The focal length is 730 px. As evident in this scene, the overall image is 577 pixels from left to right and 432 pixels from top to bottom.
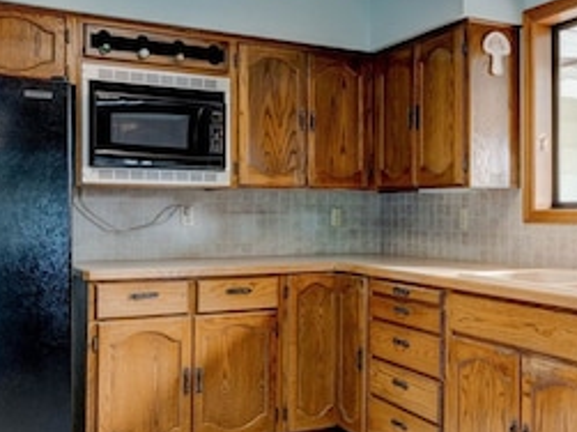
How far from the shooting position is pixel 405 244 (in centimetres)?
435

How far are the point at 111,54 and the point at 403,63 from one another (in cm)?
148

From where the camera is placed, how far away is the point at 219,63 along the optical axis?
12.7 ft

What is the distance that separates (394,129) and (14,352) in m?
2.13

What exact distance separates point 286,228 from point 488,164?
1411 millimetres

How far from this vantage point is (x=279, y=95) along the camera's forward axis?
13.1 ft

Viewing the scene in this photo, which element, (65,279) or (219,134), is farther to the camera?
(219,134)

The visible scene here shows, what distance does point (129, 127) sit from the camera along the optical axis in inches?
143

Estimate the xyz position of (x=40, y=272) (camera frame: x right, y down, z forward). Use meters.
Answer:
(-0.96, 0.22, 3.08)

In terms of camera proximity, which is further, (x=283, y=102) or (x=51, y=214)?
(x=283, y=102)

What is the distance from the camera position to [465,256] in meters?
3.83

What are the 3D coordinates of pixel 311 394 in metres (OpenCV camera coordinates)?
(0.13, 0.89, 3.72)

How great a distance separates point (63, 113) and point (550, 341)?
6.88ft

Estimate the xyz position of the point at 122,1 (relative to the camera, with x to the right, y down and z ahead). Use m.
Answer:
(-0.78, -1.05, 3.69)

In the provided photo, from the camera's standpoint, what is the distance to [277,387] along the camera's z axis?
12.0 feet

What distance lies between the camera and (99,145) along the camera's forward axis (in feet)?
11.7

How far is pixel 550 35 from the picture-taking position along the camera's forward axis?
134 inches

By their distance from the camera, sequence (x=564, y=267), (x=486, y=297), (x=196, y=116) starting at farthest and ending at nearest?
1. (x=196, y=116)
2. (x=564, y=267)
3. (x=486, y=297)

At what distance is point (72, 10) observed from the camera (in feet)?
11.8

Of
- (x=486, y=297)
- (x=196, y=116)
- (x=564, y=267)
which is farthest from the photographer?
(x=196, y=116)

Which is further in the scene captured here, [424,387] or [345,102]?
[345,102]

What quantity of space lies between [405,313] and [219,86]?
1542 mm

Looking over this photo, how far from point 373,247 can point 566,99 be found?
1.66 metres
